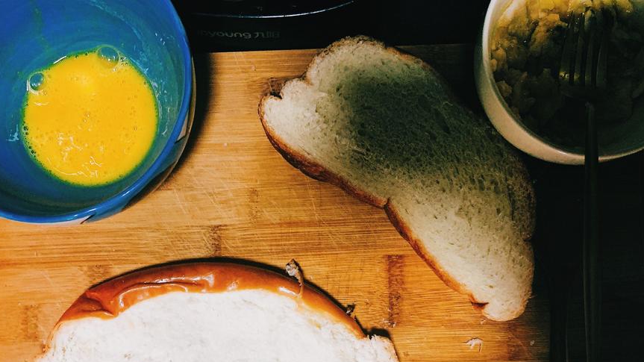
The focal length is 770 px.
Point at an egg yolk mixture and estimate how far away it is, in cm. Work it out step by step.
Position in the image: (89, 118)
Endpoints: (36, 160), (142, 76)
Size in the image = sqrt((142 - 36)**2 + (160 - 76)**2) = 135 px
Physical size ~ 6.6 cm
Distance from the camera = focal length * physical size / size in the image = 770 * 6.6 / 135 = 37.6 cm
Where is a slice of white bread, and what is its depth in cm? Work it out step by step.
Position in the image: (413, 164)
Endpoints: (310, 68), (532, 273)
Size in the image = sqrt((532 - 310)**2 + (273 - 68)**2) = 302 px
Physical size ~ 16.4 cm
Distance from the camera = focal length * physical size / size in the image = 770 * 16.4 / 302 = 41.8 cm
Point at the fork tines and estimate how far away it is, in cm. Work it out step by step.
Position in the image: (584, 54)
Endpoints: (577, 96), (592, 10)
Size in the image = sqrt((592 - 577)**2 + (96 - 10)**2) = 87 px
Physical size ~ 4.3 cm
Distance from the camera = focal length * physical size / size in the image = 770 * 4.3 / 87 = 38.1 cm
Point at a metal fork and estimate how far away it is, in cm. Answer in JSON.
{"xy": [587, 90], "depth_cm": 37.2}
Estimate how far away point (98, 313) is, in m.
0.410
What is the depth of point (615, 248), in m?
0.419
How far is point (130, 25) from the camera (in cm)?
36.3
